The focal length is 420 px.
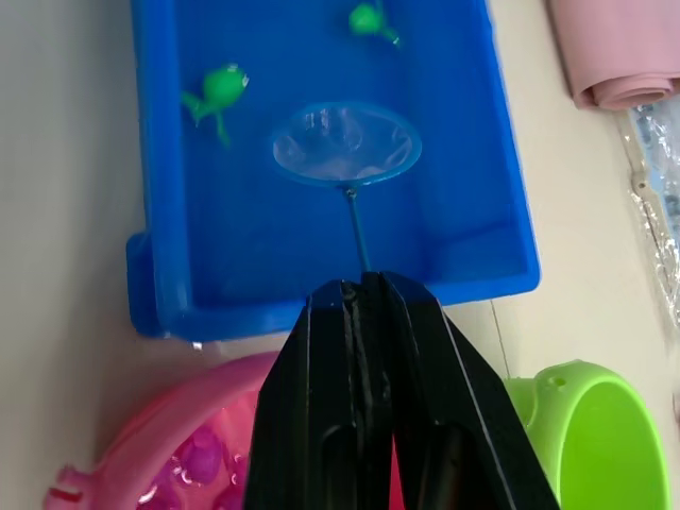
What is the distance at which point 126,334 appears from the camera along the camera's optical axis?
18.3cm

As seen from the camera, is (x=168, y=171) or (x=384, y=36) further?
(x=384, y=36)

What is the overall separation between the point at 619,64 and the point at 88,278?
1.736ft

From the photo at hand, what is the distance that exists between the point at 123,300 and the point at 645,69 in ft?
1.779

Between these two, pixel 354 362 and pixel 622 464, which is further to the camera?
pixel 622 464

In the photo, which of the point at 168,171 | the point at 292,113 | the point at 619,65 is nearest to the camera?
the point at 168,171

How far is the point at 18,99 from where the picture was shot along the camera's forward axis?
0.586 feet

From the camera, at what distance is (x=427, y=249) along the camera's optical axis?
0.879 ft

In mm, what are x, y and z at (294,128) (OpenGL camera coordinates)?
(-22, 62, -209)

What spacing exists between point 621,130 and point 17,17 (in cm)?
58.7

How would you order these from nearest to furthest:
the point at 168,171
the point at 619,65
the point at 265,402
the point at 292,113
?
the point at 265,402 → the point at 168,171 → the point at 292,113 → the point at 619,65

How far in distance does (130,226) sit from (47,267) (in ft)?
0.120

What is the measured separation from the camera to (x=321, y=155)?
0.206m

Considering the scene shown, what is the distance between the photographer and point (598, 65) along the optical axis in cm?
43.9

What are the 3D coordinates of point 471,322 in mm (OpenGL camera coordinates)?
(90, -48, -285)

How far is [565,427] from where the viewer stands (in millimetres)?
195

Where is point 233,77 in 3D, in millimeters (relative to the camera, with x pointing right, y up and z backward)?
(-52, 86, -204)

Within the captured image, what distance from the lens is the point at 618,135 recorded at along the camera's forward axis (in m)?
0.505

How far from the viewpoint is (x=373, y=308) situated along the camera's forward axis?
7.8 cm

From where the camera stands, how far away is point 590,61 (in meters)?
0.441

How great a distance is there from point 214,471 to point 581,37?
1.724 feet

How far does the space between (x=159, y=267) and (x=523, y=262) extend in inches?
7.17
